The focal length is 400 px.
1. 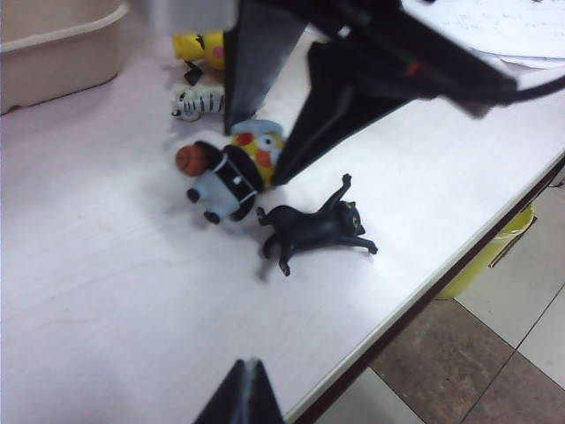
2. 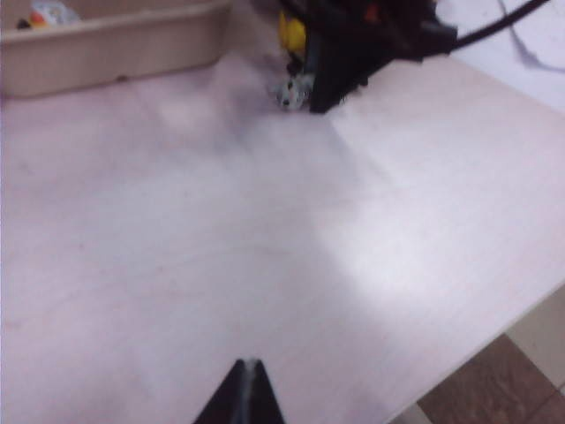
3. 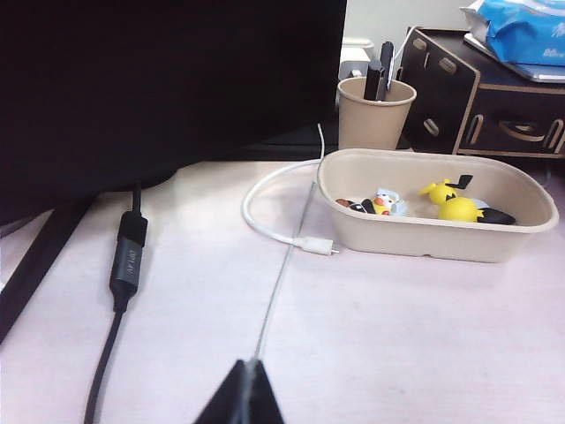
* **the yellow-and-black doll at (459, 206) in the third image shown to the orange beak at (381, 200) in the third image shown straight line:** 2.7 in
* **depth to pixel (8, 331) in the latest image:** 10.0 in
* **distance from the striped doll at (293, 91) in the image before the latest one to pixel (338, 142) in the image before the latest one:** 1.7 in
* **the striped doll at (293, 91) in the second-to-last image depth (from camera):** 9.8 in
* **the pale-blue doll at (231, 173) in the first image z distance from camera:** 7.8 in
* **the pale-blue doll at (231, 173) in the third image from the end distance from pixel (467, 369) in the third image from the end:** 36.2 in
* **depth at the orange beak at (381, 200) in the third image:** 13.5 in
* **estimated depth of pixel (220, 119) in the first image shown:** 10.4 in
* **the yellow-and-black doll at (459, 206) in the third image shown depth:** 13.6 in
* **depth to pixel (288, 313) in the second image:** 6.9 in
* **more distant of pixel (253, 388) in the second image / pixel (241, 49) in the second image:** pixel (241, 49) in the second image
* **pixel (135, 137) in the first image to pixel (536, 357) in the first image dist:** 41.1 in
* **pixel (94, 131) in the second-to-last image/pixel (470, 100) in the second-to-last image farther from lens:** pixel (470, 100) in the second-to-last image
